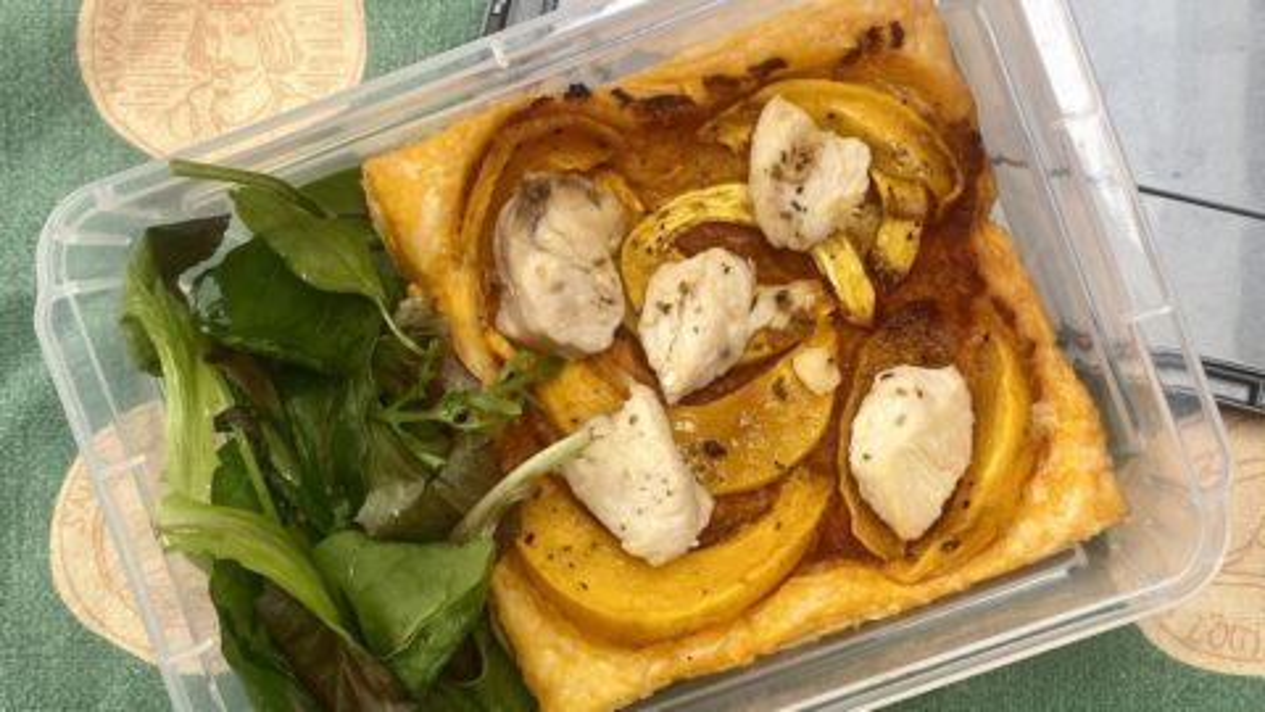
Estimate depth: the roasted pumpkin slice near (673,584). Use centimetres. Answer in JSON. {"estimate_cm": 43}
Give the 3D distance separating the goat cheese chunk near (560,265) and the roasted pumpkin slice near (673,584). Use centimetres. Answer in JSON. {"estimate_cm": 6}
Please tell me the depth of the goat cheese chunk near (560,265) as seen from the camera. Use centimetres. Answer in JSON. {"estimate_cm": 43}
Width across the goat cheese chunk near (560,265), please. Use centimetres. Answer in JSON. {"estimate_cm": 2}
